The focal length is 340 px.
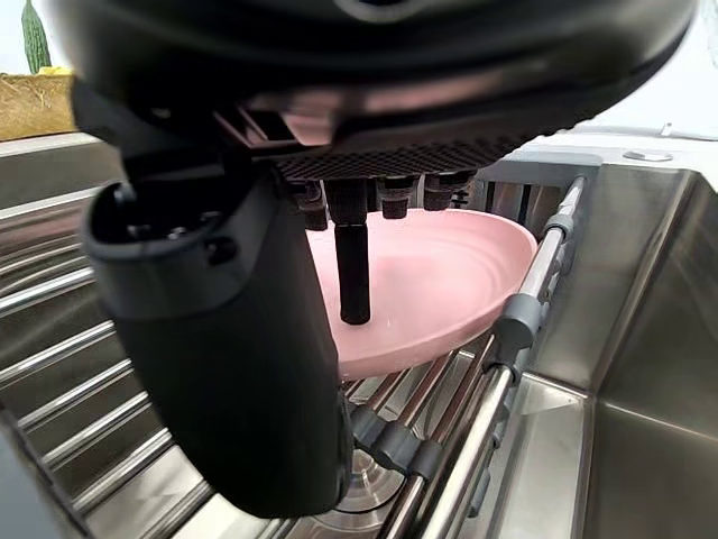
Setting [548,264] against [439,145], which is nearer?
[439,145]

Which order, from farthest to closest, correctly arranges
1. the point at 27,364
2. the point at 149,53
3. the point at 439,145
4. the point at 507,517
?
the point at 507,517 > the point at 27,364 > the point at 439,145 > the point at 149,53

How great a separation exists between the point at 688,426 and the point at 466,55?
346 mm

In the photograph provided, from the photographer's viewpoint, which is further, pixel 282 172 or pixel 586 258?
pixel 586 258

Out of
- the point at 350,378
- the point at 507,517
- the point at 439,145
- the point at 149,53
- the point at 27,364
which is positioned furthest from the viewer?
the point at 507,517

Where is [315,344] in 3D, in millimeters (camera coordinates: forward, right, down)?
(66, -10, 14)

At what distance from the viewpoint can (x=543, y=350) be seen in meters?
0.31

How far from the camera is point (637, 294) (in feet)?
0.82

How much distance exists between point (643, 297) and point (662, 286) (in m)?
0.01

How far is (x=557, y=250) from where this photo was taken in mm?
167

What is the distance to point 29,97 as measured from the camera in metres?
0.66

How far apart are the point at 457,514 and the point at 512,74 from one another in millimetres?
98

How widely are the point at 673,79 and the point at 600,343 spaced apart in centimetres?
25.0

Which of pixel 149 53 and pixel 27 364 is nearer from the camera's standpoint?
pixel 149 53

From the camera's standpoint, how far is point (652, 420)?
0.884 ft

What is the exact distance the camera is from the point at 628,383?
27.6cm

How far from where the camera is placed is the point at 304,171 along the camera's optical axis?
0.07 m

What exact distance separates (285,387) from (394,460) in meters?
0.07

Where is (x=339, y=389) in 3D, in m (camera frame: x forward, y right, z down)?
(0.081, -0.006, 0.028)

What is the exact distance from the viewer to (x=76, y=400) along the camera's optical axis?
17.2cm

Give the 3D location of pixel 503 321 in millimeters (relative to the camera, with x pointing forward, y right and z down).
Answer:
(107, 43, 15)

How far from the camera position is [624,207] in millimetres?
237

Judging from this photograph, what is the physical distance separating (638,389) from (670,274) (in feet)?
0.33
